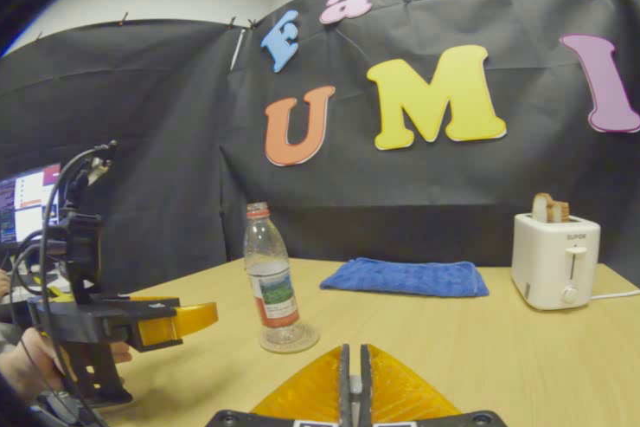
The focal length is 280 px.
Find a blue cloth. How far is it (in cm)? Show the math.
Position in the image: (367, 274)
Endpoints: (332, 275), (483, 280)
Span in pixels = sqrt((483 - 332)^2 + (280 - 275)^2) = 151 px
Physical span ≈ 34.5 cm
Depth = focal length * physical span / span in pixels = 280 * 34.5 / 151 = 64.0 cm
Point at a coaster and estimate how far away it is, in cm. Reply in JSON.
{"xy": [309, 335], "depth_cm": 38.6}
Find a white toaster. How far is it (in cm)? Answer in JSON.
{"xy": [554, 255], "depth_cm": 35.5}
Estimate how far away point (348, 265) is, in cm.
71.1
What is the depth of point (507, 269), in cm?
61.9
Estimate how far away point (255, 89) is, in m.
1.035
